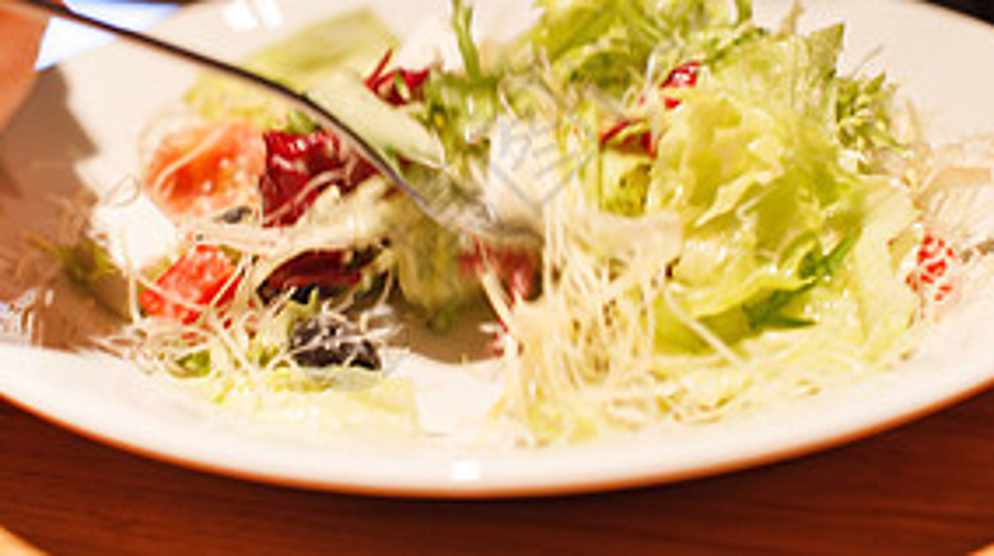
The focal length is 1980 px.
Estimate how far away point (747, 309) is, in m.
0.395
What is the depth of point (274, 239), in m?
0.411
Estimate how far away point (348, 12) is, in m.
0.523
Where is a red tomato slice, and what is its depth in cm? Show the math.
Position in the image: (208, 169)
Opposite edges: (148, 190), (264, 148)
Size in pixels = sqrt((264 - 148)**2 + (190 - 148)**2) = 123 px
Physical size ~ 2.8 cm
Depth = focal length * physical size / size in pixels = 1980 * 2.8 / 123 = 45.1 cm
